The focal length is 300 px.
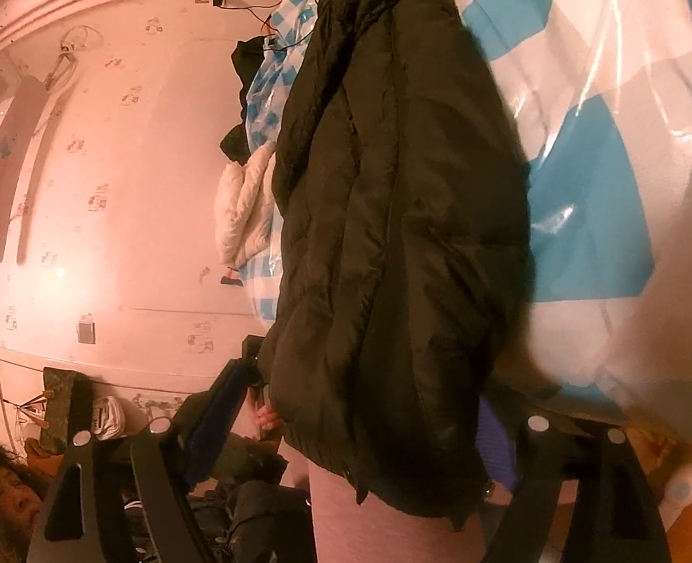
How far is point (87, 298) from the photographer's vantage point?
2.803 ft

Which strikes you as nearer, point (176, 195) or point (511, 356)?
point (511, 356)

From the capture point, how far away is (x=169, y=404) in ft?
2.97

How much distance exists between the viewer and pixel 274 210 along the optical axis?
75.6cm

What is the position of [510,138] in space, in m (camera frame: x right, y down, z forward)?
(0.062, -0.054, 0.093)

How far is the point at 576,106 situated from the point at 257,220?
2.530 ft

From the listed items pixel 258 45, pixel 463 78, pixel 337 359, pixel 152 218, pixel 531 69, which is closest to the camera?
pixel 531 69

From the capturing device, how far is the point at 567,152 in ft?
0.23

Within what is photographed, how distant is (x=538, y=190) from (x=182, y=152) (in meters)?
1.26

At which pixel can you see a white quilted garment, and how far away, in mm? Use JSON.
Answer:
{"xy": [241, 211], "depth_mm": 723}

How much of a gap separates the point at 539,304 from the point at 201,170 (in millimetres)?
1201

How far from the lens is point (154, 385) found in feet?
2.95

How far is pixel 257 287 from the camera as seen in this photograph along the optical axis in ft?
2.69

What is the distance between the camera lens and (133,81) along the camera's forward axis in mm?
947

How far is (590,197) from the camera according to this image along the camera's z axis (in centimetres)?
6.7

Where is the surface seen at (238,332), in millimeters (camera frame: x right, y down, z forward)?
(-377, 178, 1016)

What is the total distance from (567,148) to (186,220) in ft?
3.76

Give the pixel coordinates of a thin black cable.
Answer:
[295, 44]

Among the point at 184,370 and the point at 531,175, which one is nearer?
the point at 531,175
